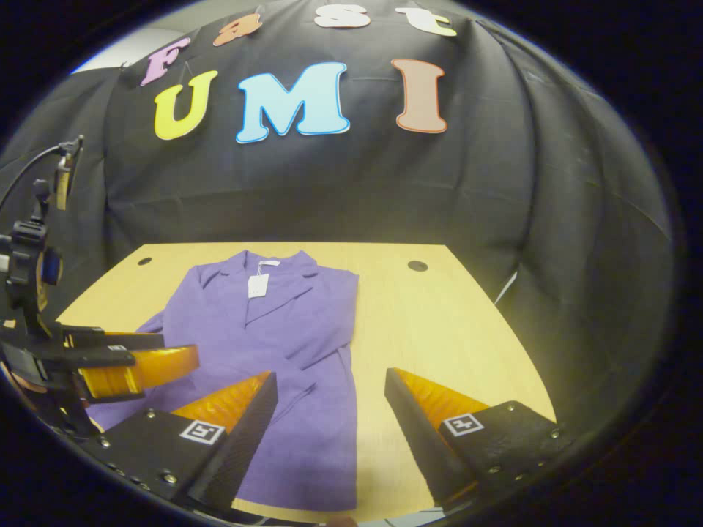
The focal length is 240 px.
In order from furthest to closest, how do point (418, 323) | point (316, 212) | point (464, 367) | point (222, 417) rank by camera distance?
1. point (316, 212)
2. point (418, 323)
3. point (464, 367)
4. point (222, 417)

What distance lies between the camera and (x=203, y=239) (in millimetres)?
710

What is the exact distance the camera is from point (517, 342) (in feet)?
1.11

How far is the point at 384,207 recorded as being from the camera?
0.68 metres

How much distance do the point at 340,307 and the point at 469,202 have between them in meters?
0.54

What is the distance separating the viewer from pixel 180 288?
1.366ft

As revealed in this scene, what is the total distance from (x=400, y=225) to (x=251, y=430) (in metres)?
0.69

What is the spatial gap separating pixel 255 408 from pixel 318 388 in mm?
204

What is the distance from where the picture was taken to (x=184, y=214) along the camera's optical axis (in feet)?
2.15

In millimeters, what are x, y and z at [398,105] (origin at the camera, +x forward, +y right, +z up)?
(507, 148, 500)

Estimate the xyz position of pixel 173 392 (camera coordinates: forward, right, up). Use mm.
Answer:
(196, -229, -195)

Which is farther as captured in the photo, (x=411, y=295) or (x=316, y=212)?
(x=316, y=212)

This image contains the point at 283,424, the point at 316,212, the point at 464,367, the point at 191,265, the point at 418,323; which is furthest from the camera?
the point at 316,212

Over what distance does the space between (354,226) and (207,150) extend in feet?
1.81

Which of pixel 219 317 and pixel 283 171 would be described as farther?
pixel 283 171

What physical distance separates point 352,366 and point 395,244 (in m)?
0.50

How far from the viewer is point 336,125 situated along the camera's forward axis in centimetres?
54.4

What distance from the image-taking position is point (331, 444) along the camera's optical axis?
0.19 meters

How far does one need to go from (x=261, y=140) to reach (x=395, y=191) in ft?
1.41

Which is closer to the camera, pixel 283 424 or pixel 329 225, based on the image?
pixel 283 424

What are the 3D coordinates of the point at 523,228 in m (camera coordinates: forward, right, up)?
(0.642, 0.598, 0.138)

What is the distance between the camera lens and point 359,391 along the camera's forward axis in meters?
0.27

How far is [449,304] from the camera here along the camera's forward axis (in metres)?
0.45
